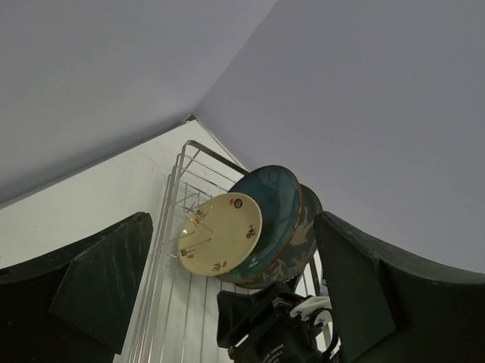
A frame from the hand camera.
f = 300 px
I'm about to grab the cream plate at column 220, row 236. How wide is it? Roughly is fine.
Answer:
6 inches
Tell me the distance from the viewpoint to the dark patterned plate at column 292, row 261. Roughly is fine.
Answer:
18 inches
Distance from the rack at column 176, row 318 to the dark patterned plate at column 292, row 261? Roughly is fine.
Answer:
8 inches
